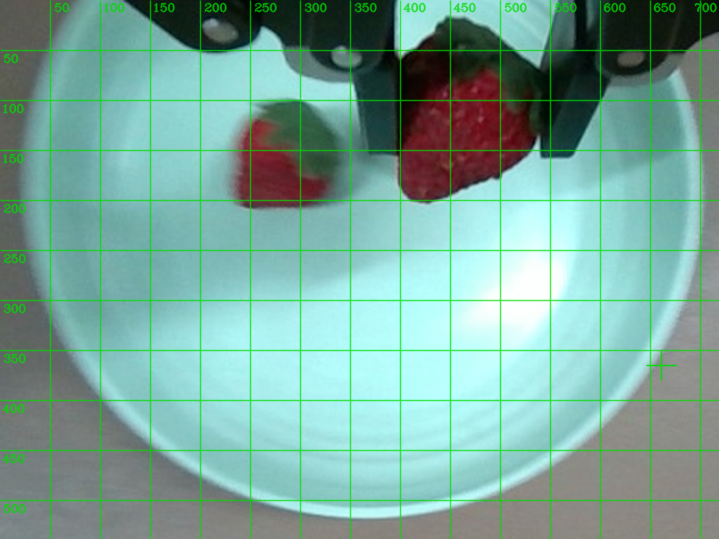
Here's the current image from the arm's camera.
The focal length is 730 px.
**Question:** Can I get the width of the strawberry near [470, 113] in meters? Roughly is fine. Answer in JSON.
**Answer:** {"result_m": 0.03}

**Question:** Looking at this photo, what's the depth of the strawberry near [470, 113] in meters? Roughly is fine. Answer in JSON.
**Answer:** {"result_m": 0.14}

